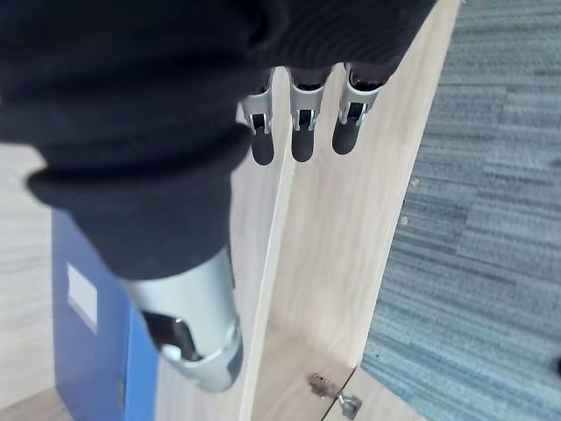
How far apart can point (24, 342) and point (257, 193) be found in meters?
0.438

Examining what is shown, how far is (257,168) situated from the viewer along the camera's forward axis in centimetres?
20.1

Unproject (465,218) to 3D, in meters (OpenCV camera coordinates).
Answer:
(0.367, -0.003, 0.505)

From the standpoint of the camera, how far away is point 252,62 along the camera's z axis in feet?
0.178

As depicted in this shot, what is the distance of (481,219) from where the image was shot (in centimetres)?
49.1

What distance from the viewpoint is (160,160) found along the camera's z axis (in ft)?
0.153

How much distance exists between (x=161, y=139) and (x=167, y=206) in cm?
1.2

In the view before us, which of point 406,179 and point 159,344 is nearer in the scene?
point 159,344

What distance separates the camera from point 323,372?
55.6 centimetres

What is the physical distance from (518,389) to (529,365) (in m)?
0.053

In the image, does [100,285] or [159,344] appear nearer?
[159,344]

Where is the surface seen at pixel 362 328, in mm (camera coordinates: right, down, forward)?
(199, 241, 591)

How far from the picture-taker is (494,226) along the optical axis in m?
0.481

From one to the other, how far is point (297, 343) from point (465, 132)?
22.01 inches

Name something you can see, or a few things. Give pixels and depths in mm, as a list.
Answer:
- blue folder [88, 352]: 325 mm

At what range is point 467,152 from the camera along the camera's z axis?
0.496 m

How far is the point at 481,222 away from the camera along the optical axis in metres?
0.492

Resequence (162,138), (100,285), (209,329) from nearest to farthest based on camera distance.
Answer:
(162,138), (209,329), (100,285)
